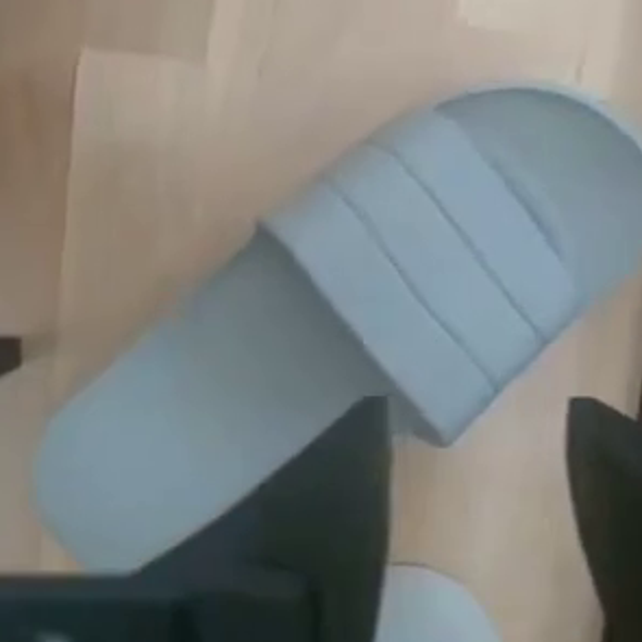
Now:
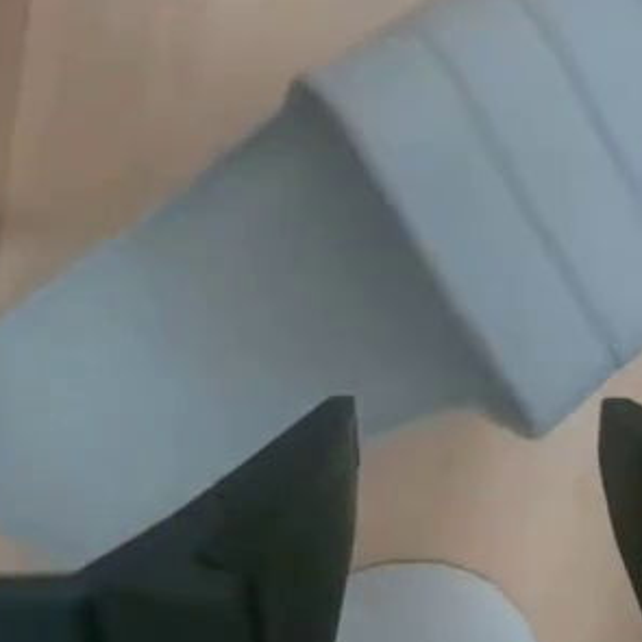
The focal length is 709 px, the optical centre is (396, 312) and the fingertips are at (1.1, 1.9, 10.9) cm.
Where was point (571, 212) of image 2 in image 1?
[447, 293]
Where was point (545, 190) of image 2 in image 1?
[427, 280]
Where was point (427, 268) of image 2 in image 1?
[356, 340]
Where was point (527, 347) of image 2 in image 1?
[430, 384]
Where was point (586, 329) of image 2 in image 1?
[474, 369]
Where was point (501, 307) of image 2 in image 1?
[409, 360]
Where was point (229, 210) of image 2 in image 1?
[220, 314]
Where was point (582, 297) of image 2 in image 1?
[462, 347]
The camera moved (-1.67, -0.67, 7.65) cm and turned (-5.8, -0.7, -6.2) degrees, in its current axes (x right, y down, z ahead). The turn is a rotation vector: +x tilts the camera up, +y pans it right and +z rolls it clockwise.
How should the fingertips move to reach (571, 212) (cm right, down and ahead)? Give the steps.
In image 1: (447, 293)
Lens distortion: small
Without the rotation = (447, 293) rotated by (5.8, 0.7, 6.2) degrees = (462, 227)
Parallax in x = 462 - 571 = -109 px
Pixels from centre = 462 - 396 = 66 px
Depth = (focal length × move right - pixels from centre × move ahead) / parallax = (709 × (-1.67) - 66 × 7.65) / (-109) = (-1184.03 - 504.9) / (-109) = -1688.93 / (-109) = 15.5 cm
Right of the camera = (x - centre x) × depth / focal length = (571 - 396) × 15.5 / 709 = 3.8 cm
Down from the camera = (y - centre y) × depth / focal length = (212 - 312) × 15.5 / 709 = -2.2 cm
Offset = (right, down, depth) - fingertips = (3.8, -2.2, 15.5) - (1.1, 1.9, 10.9) = (2.7, -4.1, 4.6) cm
If I closed now, would that point be between the fingertips? no
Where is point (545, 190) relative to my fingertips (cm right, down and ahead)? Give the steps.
In image 1: (427, 280)
Lens distortion: small
Without the rotation = (427, 280) rotated by (5.8, 0.7, 6.2) degrees = (443, 212)
Parallax in x = 443 - 545 = -102 px
Pixels from centre = 443 - 396 = 47 px
Depth = (focal length × move right - pixels from centre × move ahead) / parallax = (709 × (-1.67) - 47 × 7.65) / (-102) = (-1184.03 - 359.55) / (-102) = -1543.58 / (-102) = 15.1 cm
Right of the camera = (x - centre x) × depth / focal length = (545 - 396) × 15.1 / 709 = 3.2 cm
Down from the camera = (y - centre y) × depth / focal length = (190 - 312) × 15.1 / 709 = -2.6 cm
Offset = (right, down, depth) - fingertips = (3.2, -2.6, 15.1) - (1.1, 1.9, 10.9) = (2.1, -4.5, 4.2) cm
If I closed now, would that point be between the fingertips? no
